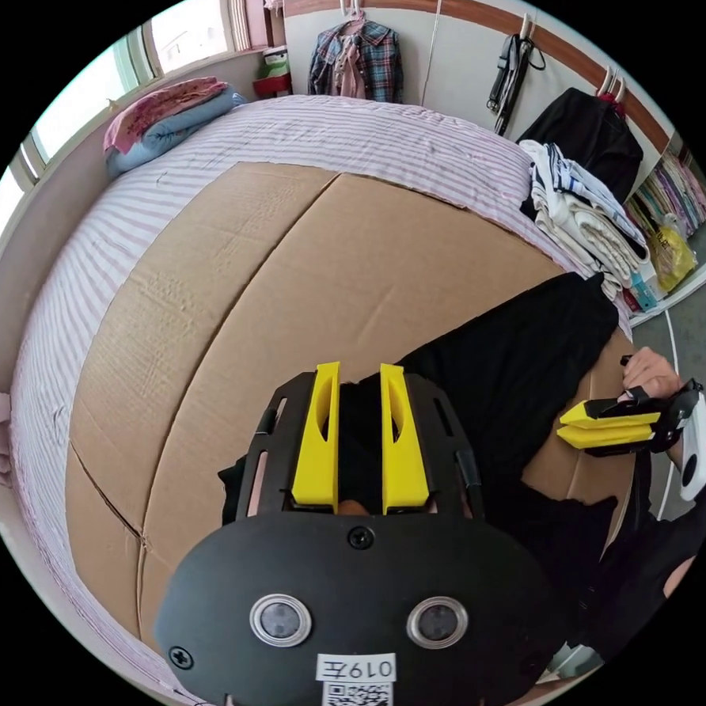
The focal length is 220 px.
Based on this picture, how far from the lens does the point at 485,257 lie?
0.326 meters

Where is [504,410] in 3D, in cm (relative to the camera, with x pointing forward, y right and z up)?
(25.0, 20.2, -7.3)

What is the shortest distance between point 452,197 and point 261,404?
56.7 cm

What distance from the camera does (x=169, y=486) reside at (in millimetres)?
223

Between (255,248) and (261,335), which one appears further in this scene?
(255,248)

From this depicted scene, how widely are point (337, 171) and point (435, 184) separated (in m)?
0.234

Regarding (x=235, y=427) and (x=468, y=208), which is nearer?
(x=235, y=427)

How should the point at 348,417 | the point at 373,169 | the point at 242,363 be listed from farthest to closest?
the point at 373,169, the point at 242,363, the point at 348,417

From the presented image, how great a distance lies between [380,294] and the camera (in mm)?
307

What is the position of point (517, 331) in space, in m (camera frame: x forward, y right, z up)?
(0.283, 0.247, 0.036)

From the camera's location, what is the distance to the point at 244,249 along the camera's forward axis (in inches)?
13.21

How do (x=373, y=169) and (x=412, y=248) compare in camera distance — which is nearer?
(x=412, y=248)

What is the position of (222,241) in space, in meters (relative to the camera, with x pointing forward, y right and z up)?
(0.342, -0.237, 0.208)

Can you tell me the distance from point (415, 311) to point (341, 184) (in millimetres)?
321

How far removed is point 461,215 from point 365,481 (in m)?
0.475

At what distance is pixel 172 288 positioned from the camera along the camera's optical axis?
312 mm

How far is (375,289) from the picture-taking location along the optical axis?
1.016 feet

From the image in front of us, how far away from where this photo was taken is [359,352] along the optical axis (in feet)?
0.927

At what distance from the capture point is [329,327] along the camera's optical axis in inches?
11.56

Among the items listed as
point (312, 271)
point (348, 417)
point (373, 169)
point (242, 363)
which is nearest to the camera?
point (348, 417)

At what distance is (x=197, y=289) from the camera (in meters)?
0.312

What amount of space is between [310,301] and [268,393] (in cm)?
13.7

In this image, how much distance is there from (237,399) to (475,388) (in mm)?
311
